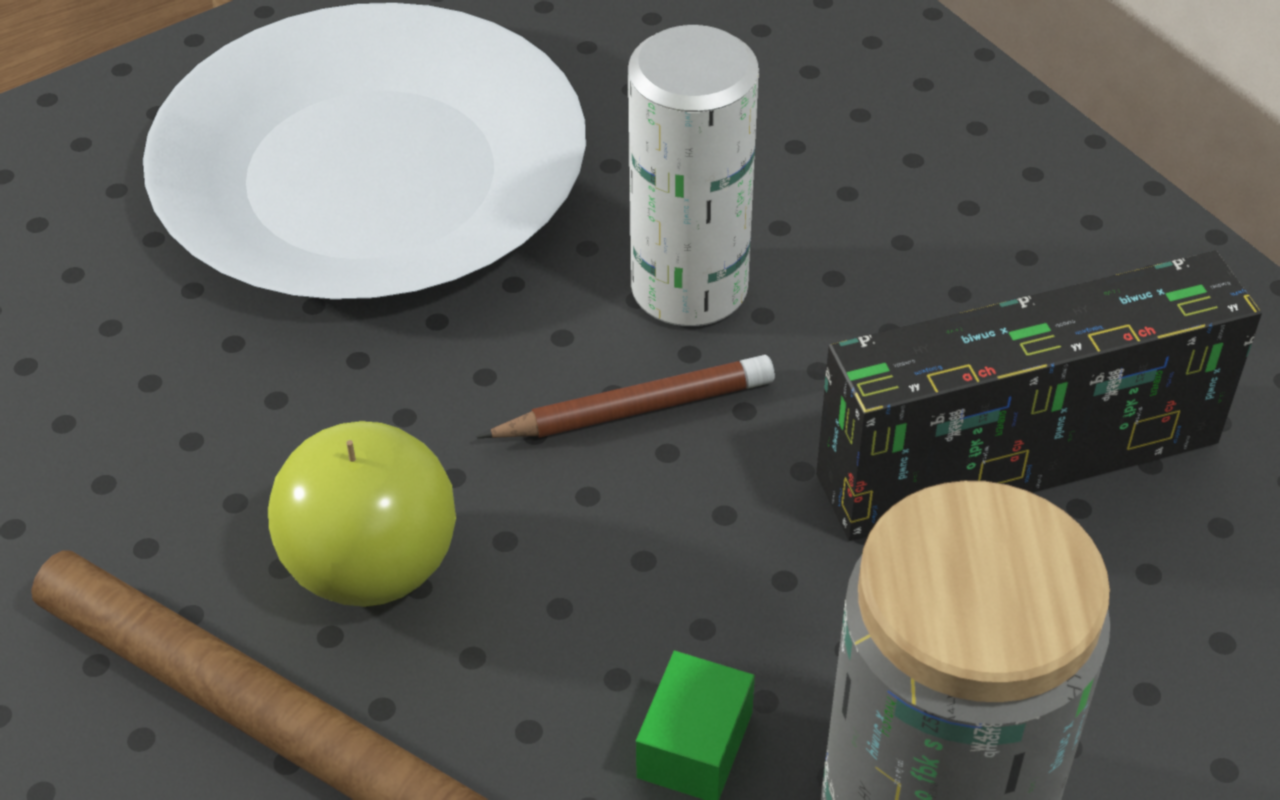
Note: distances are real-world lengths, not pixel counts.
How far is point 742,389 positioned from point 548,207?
5.10 inches

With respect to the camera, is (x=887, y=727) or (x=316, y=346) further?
(x=316, y=346)

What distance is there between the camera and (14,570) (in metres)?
0.804

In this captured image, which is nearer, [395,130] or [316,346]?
[316,346]

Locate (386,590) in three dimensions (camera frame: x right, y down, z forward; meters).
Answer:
(-0.097, 0.073, 0.760)

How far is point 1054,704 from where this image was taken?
0.601 meters

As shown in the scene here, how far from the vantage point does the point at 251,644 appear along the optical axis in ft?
2.558

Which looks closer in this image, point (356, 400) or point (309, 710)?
point (309, 710)

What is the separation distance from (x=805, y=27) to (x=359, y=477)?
0.407 meters

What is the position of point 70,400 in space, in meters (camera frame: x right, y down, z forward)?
(-0.249, 0.000, 0.864)

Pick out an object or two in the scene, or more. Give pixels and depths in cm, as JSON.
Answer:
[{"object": "box", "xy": [1035, 388], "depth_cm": 77.2}, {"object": "plate", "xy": [364, 150], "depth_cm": 96.3}]

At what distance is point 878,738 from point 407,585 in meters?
0.216

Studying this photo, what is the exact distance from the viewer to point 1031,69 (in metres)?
1.223

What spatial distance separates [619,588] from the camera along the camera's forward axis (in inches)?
31.34

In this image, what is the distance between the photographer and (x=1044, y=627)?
1.959 ft

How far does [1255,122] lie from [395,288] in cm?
49.8

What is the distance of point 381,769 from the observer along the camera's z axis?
0.713m

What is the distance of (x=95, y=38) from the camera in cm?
236.5
